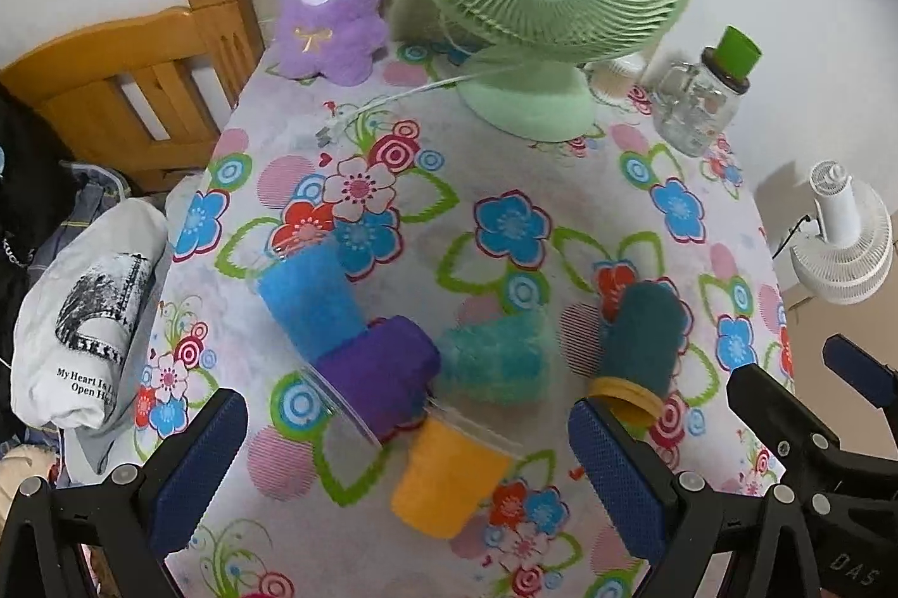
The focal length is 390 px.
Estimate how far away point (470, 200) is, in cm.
36.0
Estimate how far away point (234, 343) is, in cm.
30.3
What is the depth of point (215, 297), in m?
0.319
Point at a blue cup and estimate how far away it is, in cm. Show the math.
Pixel: (306, 298)
Edges: (278, 322), (347, 281)
Apparent span = √((347 - 278)² + (322 - 281)²) = 80 px
True span ≈ 5.9 cm
Distance = focal length × true span / apparent span = 390 × 5.9 / 80 = 28.8 cm
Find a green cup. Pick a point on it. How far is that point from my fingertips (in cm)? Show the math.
Where the fingertips would meet: pixel (404, 382), depth ≈ 13.1 cm
Green cup: pixel (493, 358), depth ≈ 24.3 cm
Forward = object depth - fingertip depth = 24.3 - 13.1 = 11.2 cm
Right of the fingertips ≈ 5.7 cm
Down from the fingertips ≈ 1.5 cm
Total distance = √(forward² + right² + down²) = √(11.2² + 5.7² + 1.5²) = 12.7 cm
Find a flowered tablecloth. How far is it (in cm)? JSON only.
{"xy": [527, 169], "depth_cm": 37.7}
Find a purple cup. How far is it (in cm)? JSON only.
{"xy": [379, 383], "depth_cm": 23.5}
